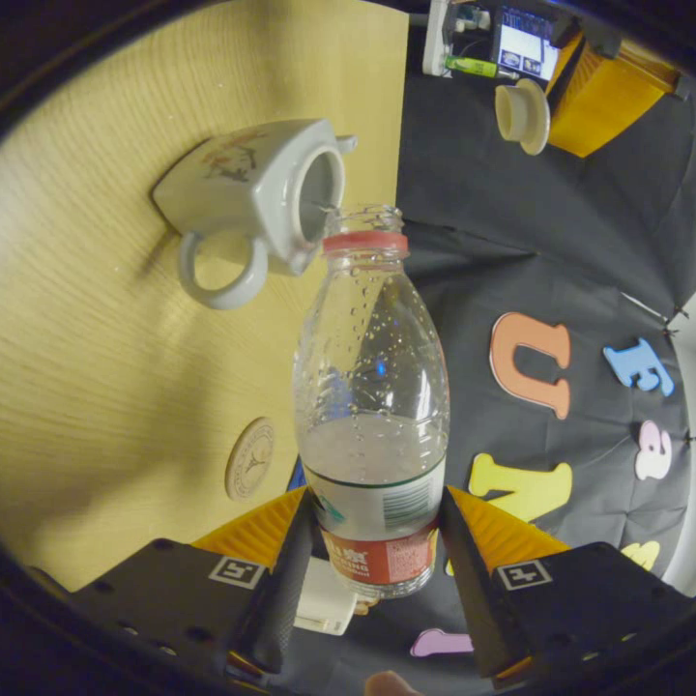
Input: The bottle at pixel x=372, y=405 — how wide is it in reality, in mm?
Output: That'd be about 56 millimetres.
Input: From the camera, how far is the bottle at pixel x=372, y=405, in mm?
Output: 105 millimetres from the camera.
